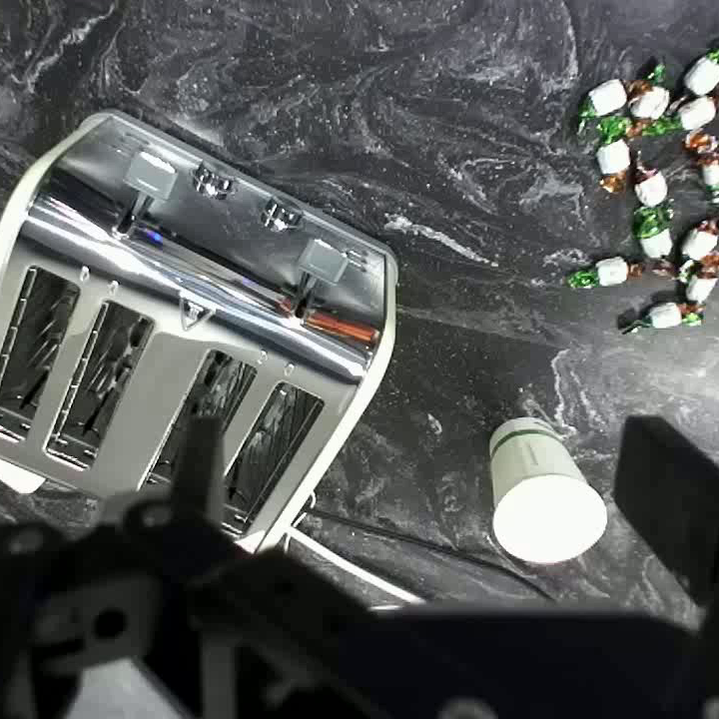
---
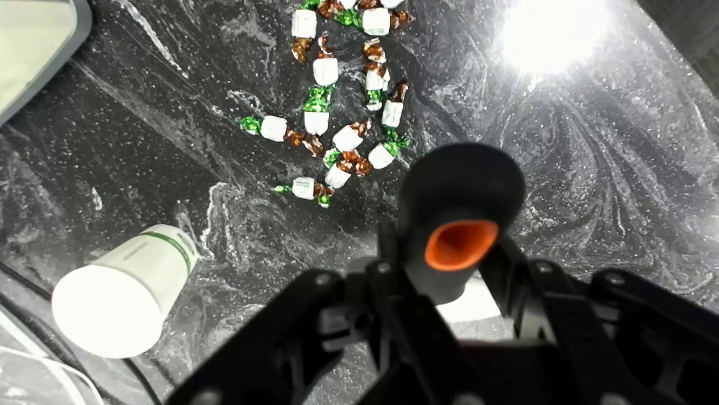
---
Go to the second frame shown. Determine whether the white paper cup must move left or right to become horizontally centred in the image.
right
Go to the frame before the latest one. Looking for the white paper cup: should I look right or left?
right
